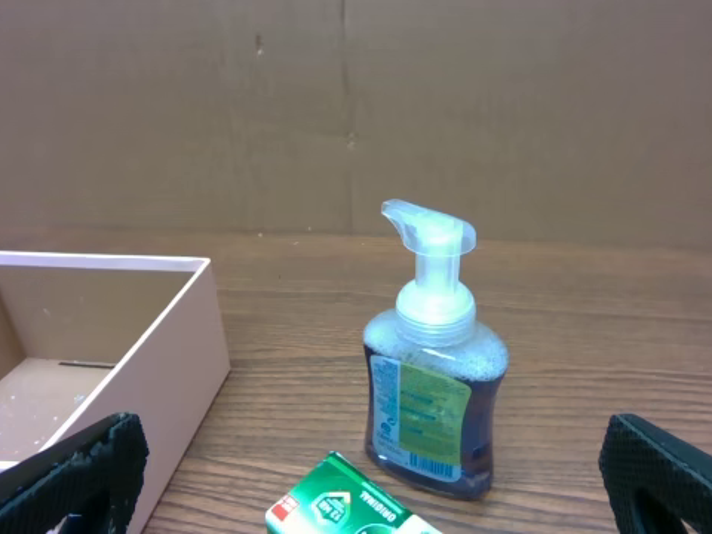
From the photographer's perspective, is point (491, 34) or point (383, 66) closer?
point (491, 34)

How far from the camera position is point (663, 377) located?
1.220ft

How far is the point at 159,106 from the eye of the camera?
23.59 inches

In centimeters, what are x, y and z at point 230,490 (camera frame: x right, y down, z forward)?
(-7.7, 13.7, 29.7)

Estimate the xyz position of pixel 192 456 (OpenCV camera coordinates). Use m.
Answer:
(-0.109, 0.126, 0.322)

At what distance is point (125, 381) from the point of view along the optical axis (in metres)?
0.251

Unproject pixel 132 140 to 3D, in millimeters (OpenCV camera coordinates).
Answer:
(-289, -165, 627)

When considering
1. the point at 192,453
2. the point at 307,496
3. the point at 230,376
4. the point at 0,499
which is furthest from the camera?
the point at 230,376

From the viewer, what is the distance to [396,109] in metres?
0.556

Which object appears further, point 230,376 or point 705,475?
point 230,376

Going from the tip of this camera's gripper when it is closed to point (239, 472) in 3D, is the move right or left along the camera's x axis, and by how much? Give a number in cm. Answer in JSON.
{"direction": "left", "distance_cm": 7.6}

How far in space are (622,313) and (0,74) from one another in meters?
0.778

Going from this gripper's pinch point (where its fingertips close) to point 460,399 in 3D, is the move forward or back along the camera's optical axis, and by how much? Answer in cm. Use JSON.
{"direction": "forward", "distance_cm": 15.6}

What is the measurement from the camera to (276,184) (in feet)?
2.048

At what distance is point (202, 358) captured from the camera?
1.121 feet

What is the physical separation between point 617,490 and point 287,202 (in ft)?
1.892

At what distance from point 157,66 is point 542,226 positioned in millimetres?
504

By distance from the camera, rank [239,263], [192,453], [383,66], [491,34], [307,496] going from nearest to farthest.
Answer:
[307,496] → [192,453] → [491,34] → [383,66] → [239,263]

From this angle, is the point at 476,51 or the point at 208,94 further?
the point at 208,94

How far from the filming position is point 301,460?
31.6 cm

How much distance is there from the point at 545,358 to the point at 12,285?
432 mm

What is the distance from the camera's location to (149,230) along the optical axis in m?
0.673

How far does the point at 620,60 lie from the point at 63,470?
1.917ft

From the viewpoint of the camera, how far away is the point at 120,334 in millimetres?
393

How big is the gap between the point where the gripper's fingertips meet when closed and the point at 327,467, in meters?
0.198

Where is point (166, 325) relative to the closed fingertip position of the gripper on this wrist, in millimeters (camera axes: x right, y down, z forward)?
(-115, 1, 195)

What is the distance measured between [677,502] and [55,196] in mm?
788
